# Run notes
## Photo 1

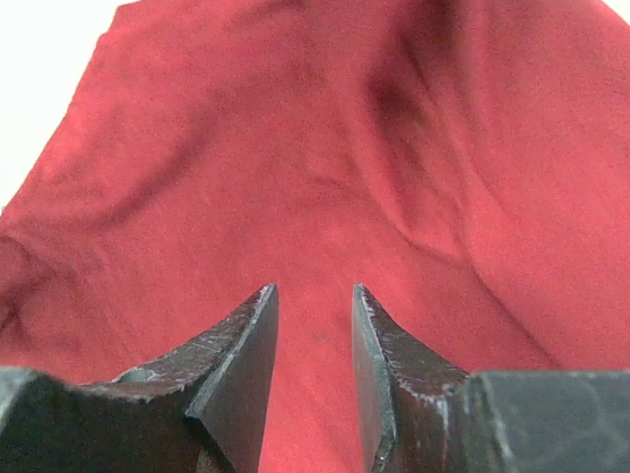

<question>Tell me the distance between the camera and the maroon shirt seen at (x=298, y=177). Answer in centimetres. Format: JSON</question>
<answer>{"estimate_cm": 25.0}</answer>
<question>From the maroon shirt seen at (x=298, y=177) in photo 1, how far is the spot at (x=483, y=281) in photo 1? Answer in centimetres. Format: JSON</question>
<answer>{"estimate_cm": 11.3}</answer>
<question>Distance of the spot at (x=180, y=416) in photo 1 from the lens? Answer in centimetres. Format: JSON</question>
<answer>{"estimate_cm": 5.9}</answer>
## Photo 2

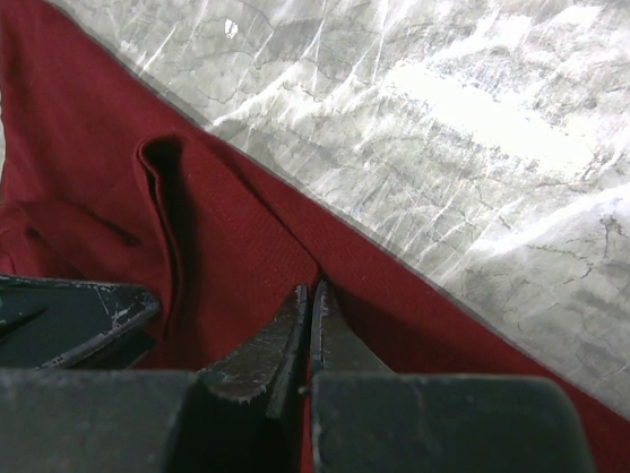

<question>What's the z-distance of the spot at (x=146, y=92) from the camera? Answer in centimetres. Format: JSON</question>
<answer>{"estimate_cm": 19.4}</answer>
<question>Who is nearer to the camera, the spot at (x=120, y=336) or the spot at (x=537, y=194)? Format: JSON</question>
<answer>{"estimate": "spot at (x=537, y=194)"}</answer>
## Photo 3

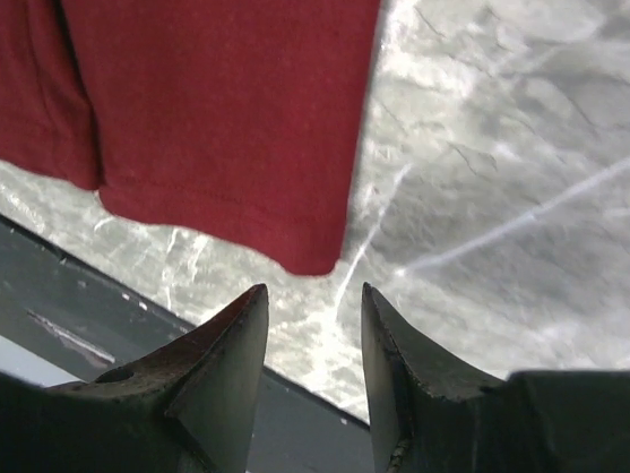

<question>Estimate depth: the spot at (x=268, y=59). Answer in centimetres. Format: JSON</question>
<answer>{"estimate_cm": 14.5}</answer>
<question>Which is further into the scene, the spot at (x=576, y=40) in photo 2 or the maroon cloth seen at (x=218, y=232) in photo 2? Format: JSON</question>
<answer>{"estimate": "maroon cloth seen at (x=218, y=232) in photo 2"}</answer>
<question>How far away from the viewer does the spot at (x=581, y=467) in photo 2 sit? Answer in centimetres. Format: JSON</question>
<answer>{"estimate_cm": 2.9}</answer>
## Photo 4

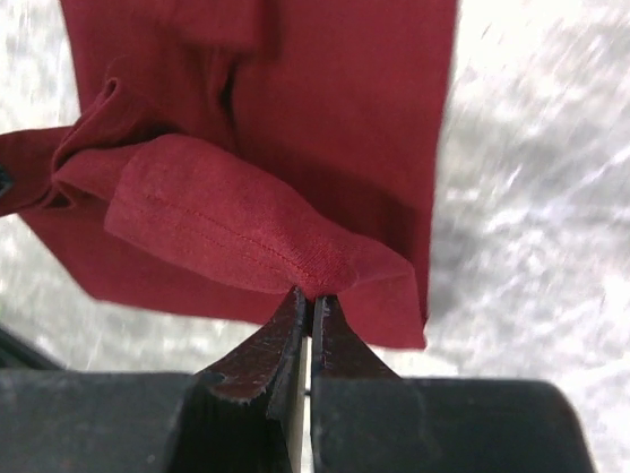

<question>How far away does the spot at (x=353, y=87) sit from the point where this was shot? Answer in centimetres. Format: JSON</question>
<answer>{"estimate_cm": 23.6}</answer>
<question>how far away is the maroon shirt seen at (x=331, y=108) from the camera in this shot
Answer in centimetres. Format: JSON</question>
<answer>{"estimate_cm": 24.2}</answer>
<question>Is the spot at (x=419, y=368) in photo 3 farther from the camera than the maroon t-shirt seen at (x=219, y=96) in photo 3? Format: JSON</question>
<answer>{"estimate": false}</answer>
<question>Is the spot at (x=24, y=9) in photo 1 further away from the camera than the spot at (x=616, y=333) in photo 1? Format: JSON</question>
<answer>{"estimate": true}</answer>
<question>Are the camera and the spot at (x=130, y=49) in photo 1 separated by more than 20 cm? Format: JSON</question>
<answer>{"estimate": true}</answer>
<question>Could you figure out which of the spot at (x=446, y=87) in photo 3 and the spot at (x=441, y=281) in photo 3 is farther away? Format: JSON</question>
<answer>{"estimate": "spot at (x=441, y=281) in photo 3"}</answer>
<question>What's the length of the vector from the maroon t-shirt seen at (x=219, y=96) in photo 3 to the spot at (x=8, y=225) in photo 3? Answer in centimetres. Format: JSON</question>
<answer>{"estimate_cm": 17.4}</answer>
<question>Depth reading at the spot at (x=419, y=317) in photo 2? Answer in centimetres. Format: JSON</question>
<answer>{"estimate_cm": 12.9}</answer>
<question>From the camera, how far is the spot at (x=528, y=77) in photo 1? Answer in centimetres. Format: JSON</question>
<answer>{"estimate_cm": 20.8}</answer>
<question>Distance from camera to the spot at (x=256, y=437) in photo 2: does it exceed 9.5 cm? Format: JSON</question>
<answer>{"estimate": false}</answer>
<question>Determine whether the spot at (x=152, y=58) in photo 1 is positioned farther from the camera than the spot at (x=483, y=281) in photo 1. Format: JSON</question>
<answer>{"estimate": true}</answer>
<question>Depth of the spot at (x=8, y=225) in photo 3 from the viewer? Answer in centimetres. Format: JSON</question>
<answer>{"estimate_cm": 25.4}</answer>
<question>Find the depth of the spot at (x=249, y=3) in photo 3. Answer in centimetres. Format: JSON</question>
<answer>{"estimate_cm": 13.7}</answer>
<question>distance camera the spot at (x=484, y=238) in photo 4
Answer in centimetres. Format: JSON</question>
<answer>{"estimate_cm": 24.8}</answer>
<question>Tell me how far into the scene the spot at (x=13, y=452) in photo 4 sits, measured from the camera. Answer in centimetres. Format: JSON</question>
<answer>{"estimate_cm": 3.1}</answer>
